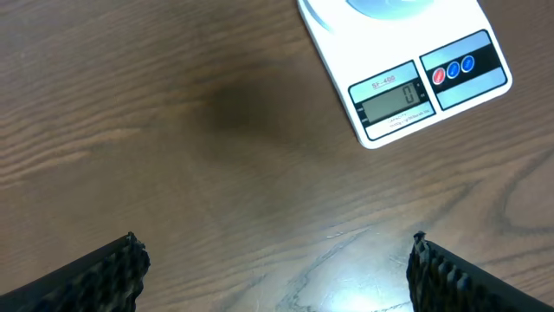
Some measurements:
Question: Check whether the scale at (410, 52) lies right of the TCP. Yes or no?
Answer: Yes.

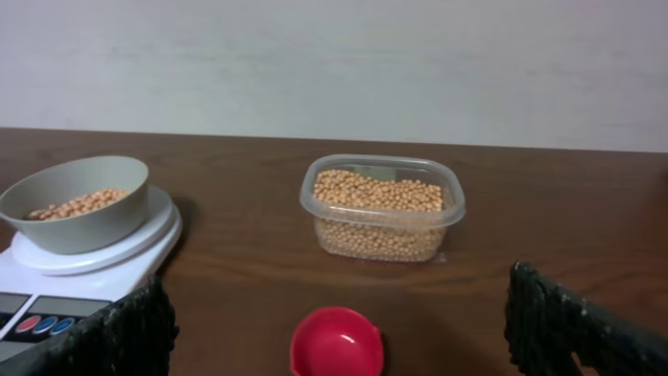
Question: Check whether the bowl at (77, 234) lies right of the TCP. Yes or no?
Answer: No.

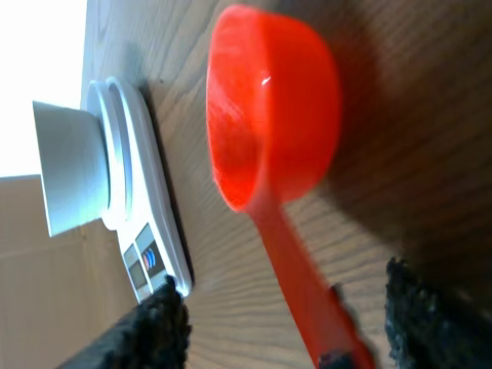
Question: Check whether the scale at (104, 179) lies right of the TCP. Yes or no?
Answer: No.

